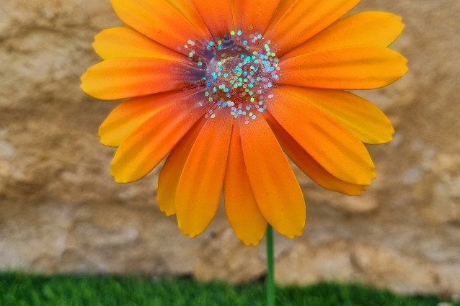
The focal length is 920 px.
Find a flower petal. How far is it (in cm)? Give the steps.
Position in the image: (344, 68)
Edges: (279, 72), (406, 65)
Span in the image = √((406 − 279)² + (72 − 65)²) = 127 px
Physical span ≈ 4.6 cm
Depth = focal length × physical span / span in the image = 920 × 4.6 / 127 = 33.3 cm
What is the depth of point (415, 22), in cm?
49.2
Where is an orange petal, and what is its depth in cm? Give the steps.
Position in the image: (204, 174)
Edges: (188, 235), (221, 108)
Span in the image = √((221 − 188)² + (235 − 108)²) = 131 px
Physical span ≈ 4.9 cm
Depth = focal length × physical span / span in the image = 920 × 4.9 / 131 = 34.4 cm
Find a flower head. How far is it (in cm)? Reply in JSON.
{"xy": [246, 77], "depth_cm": 34.1}
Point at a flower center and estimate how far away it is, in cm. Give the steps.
Position in the image: (239, 73)
Edges: (239, 30), (239, 116)
Span in the image = 116 − 30 = 86 px
Physical span ≈ 3.2 cm
Depth = focal length × physical span / span in the image = 920 × 3.2 / 86 = 34.2 cm
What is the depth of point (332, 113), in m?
0.340
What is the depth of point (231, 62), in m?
0.344
